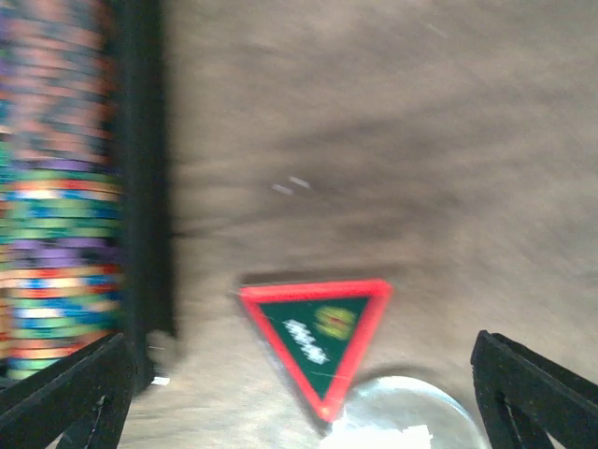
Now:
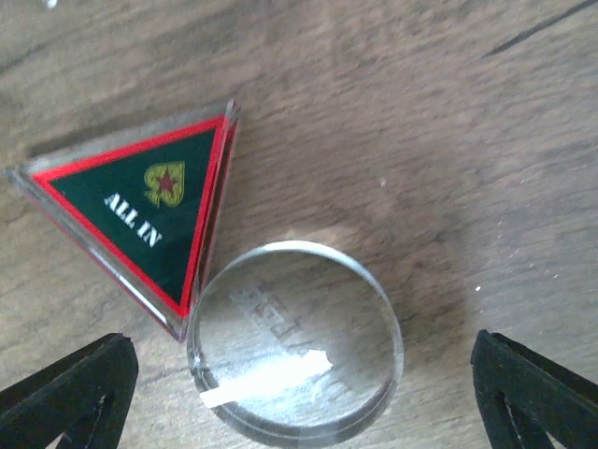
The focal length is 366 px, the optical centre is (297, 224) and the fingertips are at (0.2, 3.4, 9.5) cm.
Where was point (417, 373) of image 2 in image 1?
out of view
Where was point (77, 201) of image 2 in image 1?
[270, 320]
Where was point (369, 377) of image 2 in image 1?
out of view
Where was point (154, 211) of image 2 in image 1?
[321, 338]
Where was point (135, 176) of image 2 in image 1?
[312, 311]
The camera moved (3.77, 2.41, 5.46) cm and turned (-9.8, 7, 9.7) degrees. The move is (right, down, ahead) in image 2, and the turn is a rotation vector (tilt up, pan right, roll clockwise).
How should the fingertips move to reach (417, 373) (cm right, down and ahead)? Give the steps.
Same point in image 1: out of view, so can't triangulate
Depth by eye ≈ 10.9 cm
Right of the camera = (x - centre x) * depth / focal length = (417 - 297) * 10.9 / 366 = 3.6 cm
Down from the camera = (y - centre y) * depth / focal length = (373 - 224) * 10.9 / 366 = 4.4 cm
Offset = (right, down, depth) - fingertips = (3.6, 4.4, 10.9) - (0.2, 3.4, 9.5) = (3.4, 1.0, 1.4) cm
Would closing now pinch that exact spot? maybe
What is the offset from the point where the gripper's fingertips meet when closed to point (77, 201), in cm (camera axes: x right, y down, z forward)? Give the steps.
Same point in image 1: (270, 320)
Lens distortion: small
Without the rotation = (270, 320) rotated by (9.8, -7, -9.7) degrees = (237, 263)
Shift in x = 237 - 77 = 160 px
Pixels from centre = 237 - 297 = -60 px
Depth = (focal length * move right - pixels from centre * move ahead) / shift = (366 * 3.77 - (-60) * 5.46) / 160 = (1379.82 - (-327.6)) / 160 = 1707.42 / 160 = 10.7 cm
Right of the camera = (x - centre x) * depth / focal length = (77 - 297) * 10.7 / 366 = -6.4 cm
Down from the camera = (y - centre y) * depth / focal length = (201 - 224) * 10.7 / 366 = -0.7 cm
Offset = (right, down, depth) - fingertips = (-6.4, -0.7, 10.7) - (0.2, 3.4, 9.5) = (-6.6, -4.1, 1.2) cm
Would closing now pinch that exact spot? no
